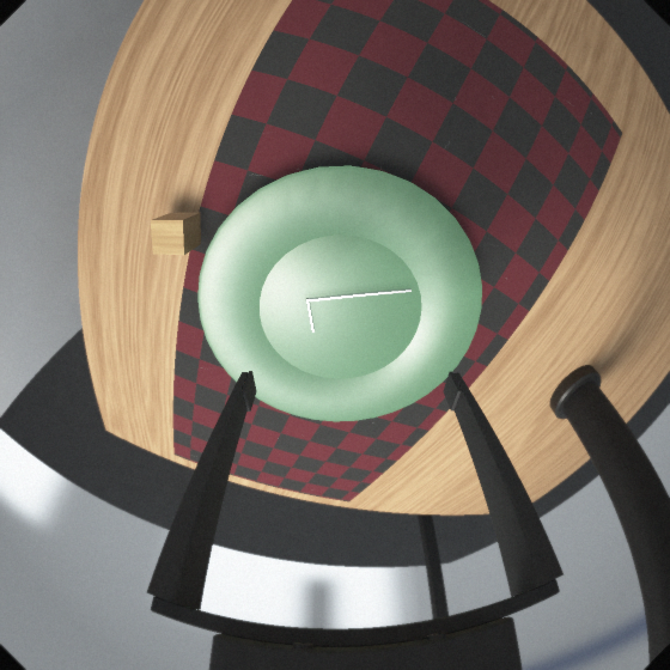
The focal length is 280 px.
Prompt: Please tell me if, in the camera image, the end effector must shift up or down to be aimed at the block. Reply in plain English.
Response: Shift up.

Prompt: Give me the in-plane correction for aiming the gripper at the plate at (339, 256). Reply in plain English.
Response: 6 mm to the left and 39 mm up, then it's aligned.

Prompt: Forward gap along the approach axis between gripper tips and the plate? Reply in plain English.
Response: Approx. 98 mm.

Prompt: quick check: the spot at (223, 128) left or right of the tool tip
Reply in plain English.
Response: left

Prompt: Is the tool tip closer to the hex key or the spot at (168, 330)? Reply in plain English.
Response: The hex key, it's closer.

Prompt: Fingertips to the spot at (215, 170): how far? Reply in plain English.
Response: The spot at (215, 170) is 179 mm away.

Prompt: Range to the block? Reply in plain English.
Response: Approximately 171 mm.

